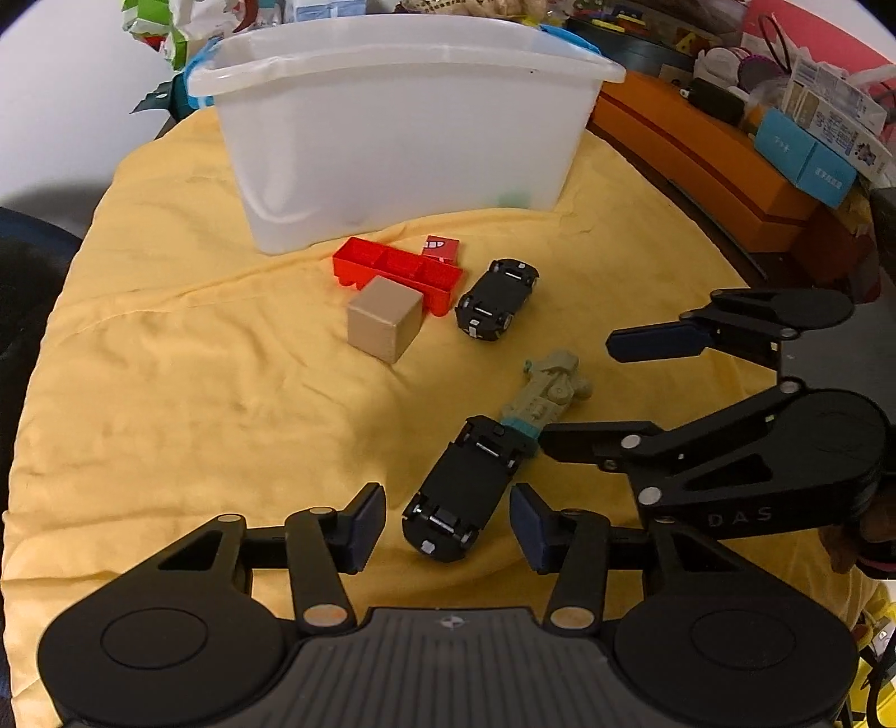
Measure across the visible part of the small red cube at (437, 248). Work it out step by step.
Physical size ≈ 2.1 cm
Edge pixels: (423, 246), (457, 252)
Size in pixels = √((457 − 423)² + (252 − 246)²) = 35 px
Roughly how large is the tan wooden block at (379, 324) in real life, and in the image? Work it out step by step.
Physical size ≈ 4.0 cm
Edge pixels: (365, 352), (401, 283)
Size in pixels = √((401 − 365)² + (352 − 283)²) = 78 px
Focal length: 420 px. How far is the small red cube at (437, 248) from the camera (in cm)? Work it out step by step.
Distance = focal length × physical size ÷ size in pixels = 420 × 2.1 ÷ 35 = 25.2 cm
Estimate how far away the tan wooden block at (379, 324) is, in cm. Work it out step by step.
Distance = focal length × physical size ÷ size in pixels = 420 × 4.0 ÷ 78 = 21.5 cm
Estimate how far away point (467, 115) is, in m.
0.213
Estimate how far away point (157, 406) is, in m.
0.188
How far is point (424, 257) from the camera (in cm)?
23.4
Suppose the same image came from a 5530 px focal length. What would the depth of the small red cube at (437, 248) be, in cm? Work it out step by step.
Distance = focal length × physical size ÷ size in pixels = 5530 × 2.1 ÷ 35 = 331.8 cm
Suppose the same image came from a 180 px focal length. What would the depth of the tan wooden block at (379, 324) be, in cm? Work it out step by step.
Distance = focal length × physical size ÷ size in pixels = 180 × 4.0 ÷ 78 = 9.2 cm
